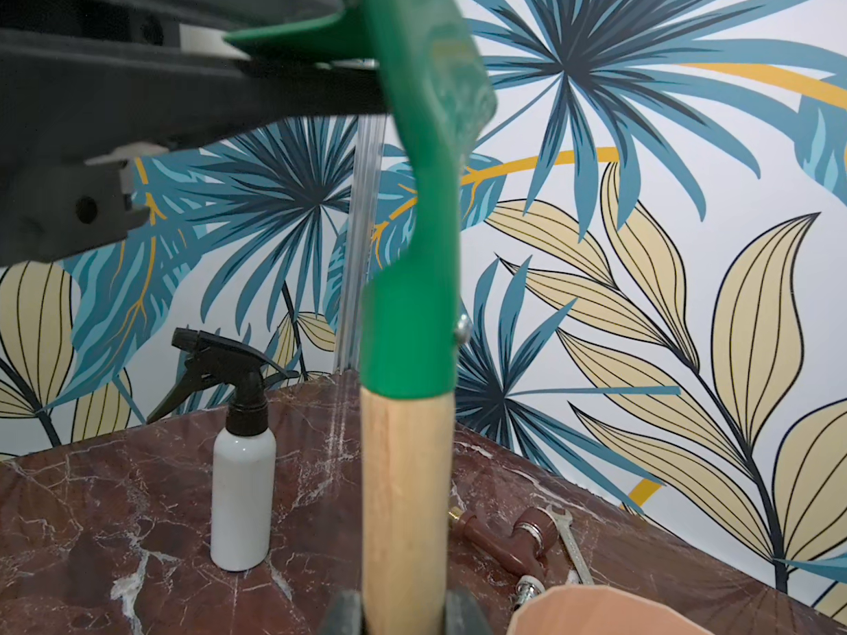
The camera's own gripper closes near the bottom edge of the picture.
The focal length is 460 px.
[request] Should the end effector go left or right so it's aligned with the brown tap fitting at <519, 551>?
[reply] Right
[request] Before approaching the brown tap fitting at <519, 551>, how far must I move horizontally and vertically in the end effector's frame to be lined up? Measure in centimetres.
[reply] Right 11 cm, down 26 cm
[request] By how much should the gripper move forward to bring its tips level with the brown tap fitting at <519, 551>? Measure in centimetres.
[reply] 24 cm
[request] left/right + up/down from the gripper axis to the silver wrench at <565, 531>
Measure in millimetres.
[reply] Right 170 mm, down 286 mm
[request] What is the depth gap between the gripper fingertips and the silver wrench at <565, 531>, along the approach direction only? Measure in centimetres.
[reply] 29 cm
